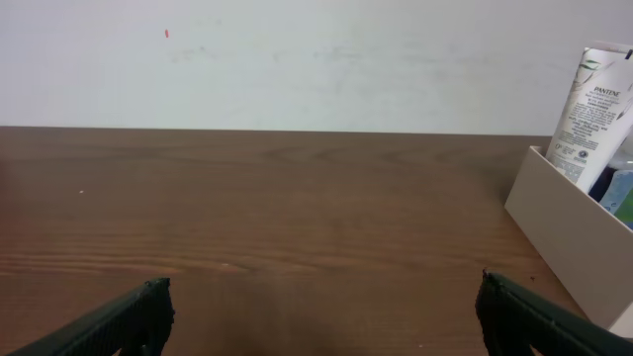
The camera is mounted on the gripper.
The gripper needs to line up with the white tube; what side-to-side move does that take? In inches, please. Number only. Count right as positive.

10.8

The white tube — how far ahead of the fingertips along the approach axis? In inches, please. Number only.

9.4

